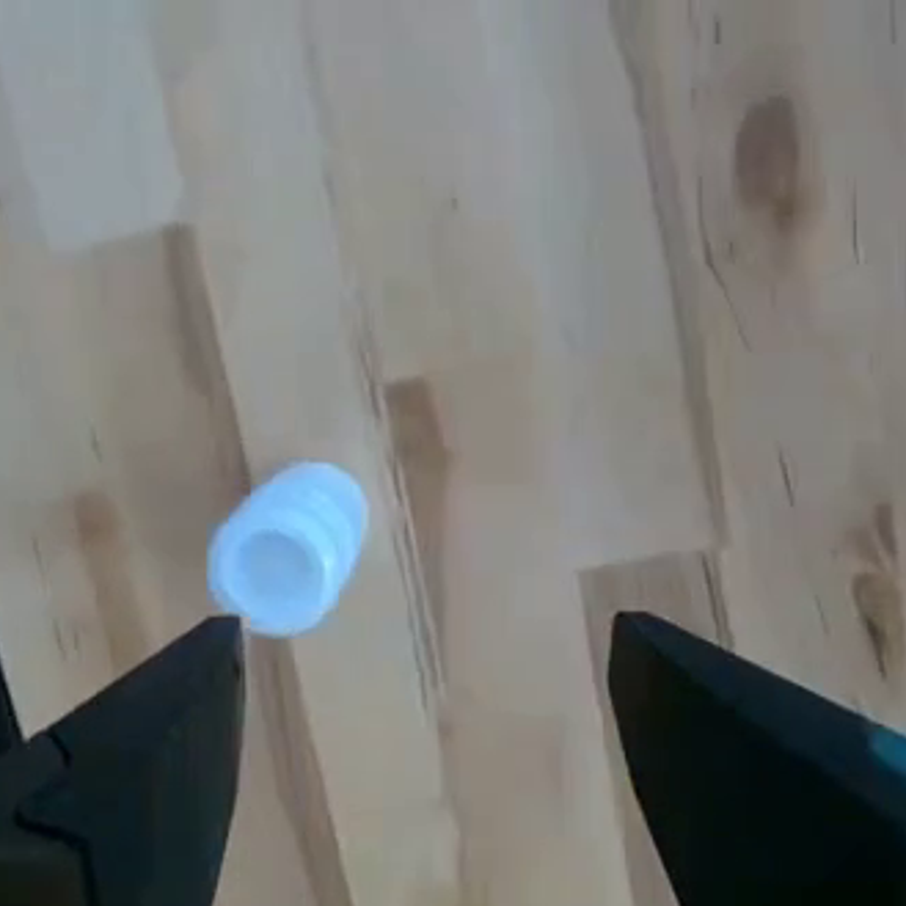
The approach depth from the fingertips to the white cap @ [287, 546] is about 0.09m.
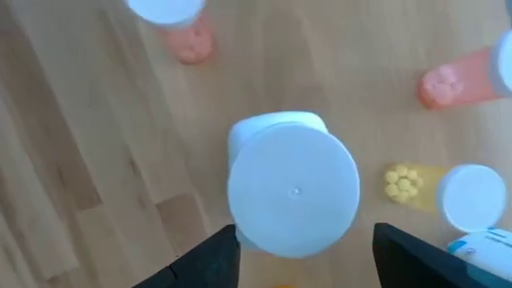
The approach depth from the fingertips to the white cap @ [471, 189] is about 0.02m.
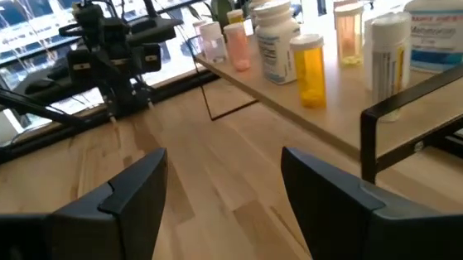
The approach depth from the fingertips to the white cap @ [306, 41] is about 0.12m.
